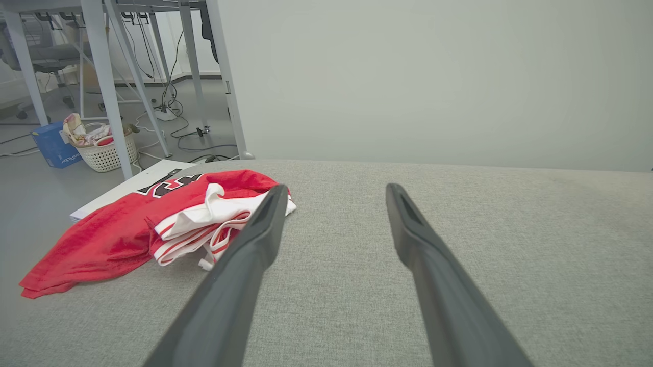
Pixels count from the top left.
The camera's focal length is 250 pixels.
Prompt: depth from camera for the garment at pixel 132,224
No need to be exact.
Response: about 11 inches

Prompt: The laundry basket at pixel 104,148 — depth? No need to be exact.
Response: about 44 inches

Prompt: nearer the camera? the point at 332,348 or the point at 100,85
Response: the point at 332,348

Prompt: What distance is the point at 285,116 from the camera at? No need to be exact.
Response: about 27 inches

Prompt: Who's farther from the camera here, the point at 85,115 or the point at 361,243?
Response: the point at 85,115

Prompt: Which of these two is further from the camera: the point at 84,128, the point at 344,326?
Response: the point at 84,128

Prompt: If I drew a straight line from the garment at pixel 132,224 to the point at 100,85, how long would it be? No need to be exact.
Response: about 34 inches

